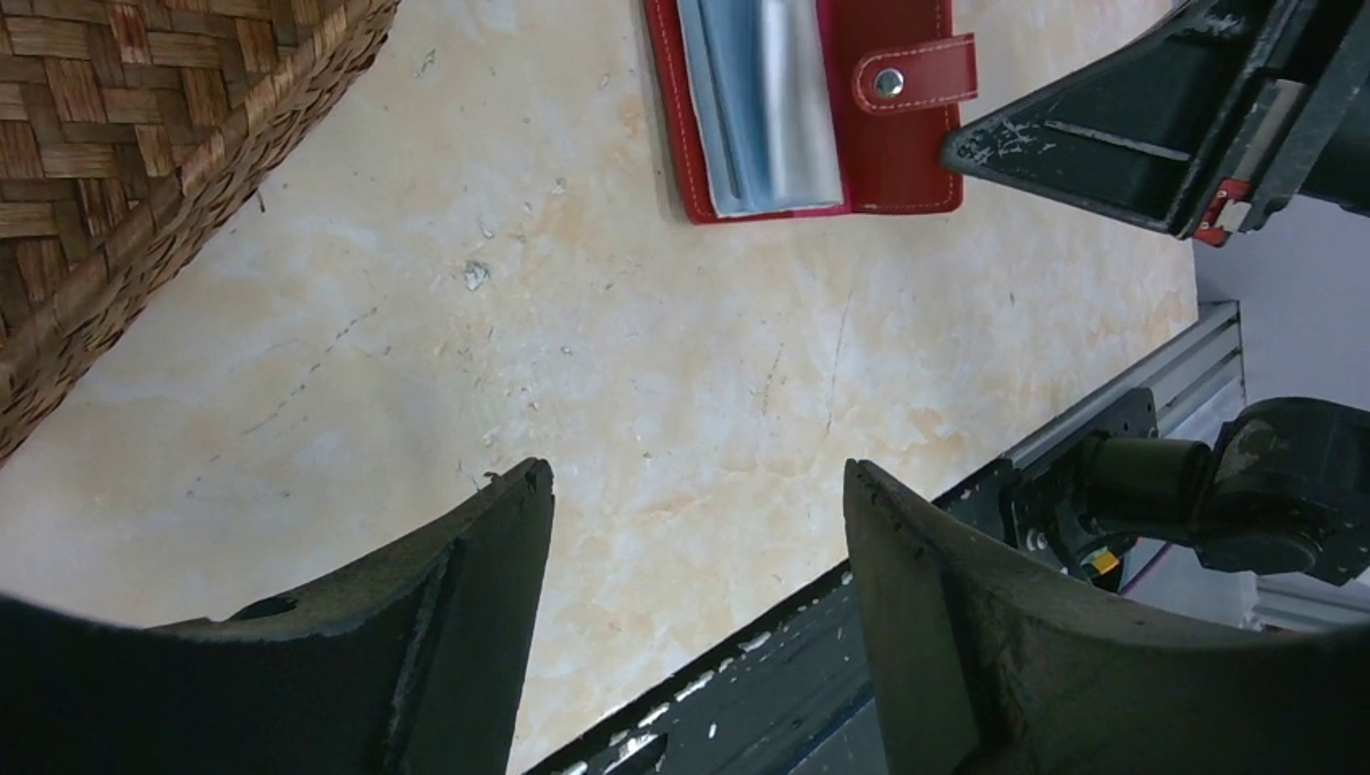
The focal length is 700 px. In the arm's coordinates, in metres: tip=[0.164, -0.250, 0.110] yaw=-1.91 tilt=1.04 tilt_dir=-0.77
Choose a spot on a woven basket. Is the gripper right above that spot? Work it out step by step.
Woven basket: pixel (163, 92)
Going straight down, the gripper lands at: (521, 453)
Offset right in the image ≈ -0.094 m
Offset up in the image ≈ 0.067 m
Image right, in the arm's axes = (cos(yaw), sin(yaw)) = (cos(-1.91), sin(-1.91)) = (-0.333, -0.943)
Image up, in the arm's axes = (-sin(yaw), cos(yaw)) = (0.943, -0.333)
Move = offset right × image right + offset up × image up = -0.094 × (-0.333, -0.943) + 0.067 × (0.943, -0.333) = (0.094, 0.066) m
Target = tip + move = (0.164, -0.250) + (0.094, 0.066) = (0.258, -0.184) m
Distance to move = √(0.094² + 0.066²) = 0.115 m
Lined up (within 0.02 m)? 0.115 ≥ 0.02, so no
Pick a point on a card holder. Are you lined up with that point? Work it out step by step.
Card holder: pixel (802, 141)
Going straight down, the gripper lands at: (521, 453)
Offset right in the image ≈ 0.083 m
Offset up in the image ≈ 0.109 m
Image right, in the arm's axes = (cos(yaw), sin(yaw)) = (cos(-1.91), sin(-1.91)) = (-0.333, -0.943)
Image up, in the arm's axes = (-sin(yaw), cos(yaw)) = (0.943, -0.333)
Move = offset right × image right + offset up × image up = 0.083 × (-0.333, -0.943) + 0.109 × (0.943, -0.333) = (0.075, -0.115) m
Target = tip + move = (0.164, -0.250) + (0.075, -0.115) = (0.239, -0.365) m
Distance to move = √(0.075² + (-0.115)²) = 0.137 m
Lined up (within 0.02 m)? 0.137 ≥ 0.02, so no
